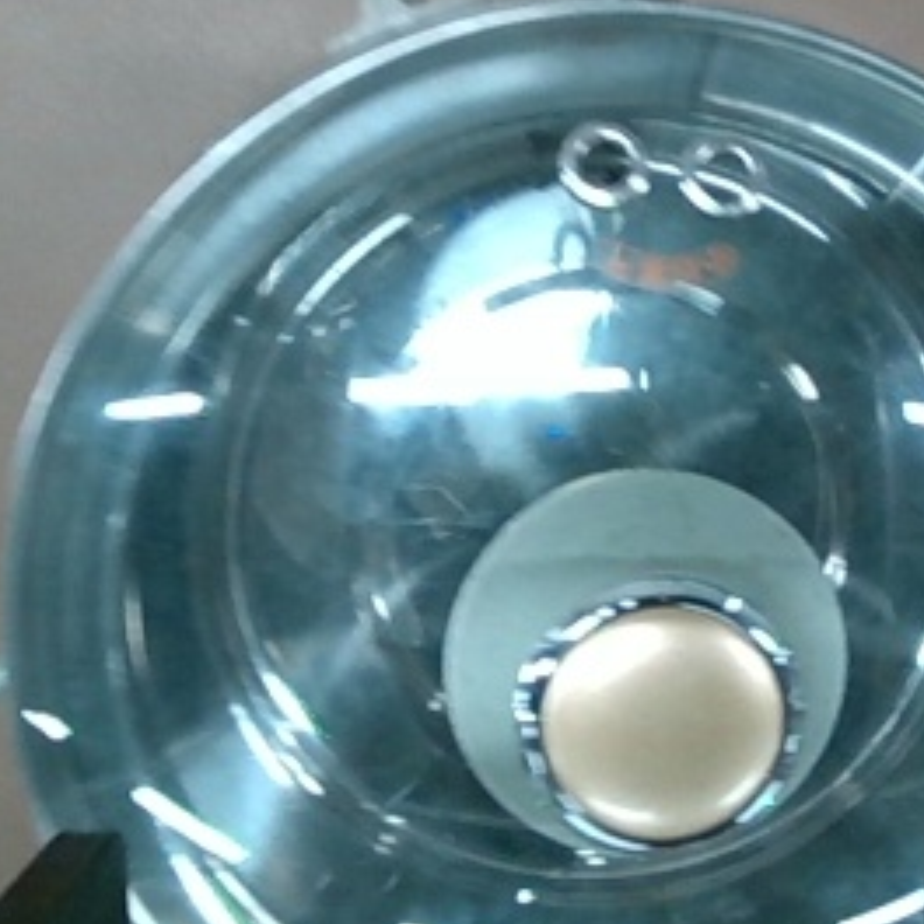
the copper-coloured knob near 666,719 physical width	0.04 m
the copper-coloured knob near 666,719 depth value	0.21 m
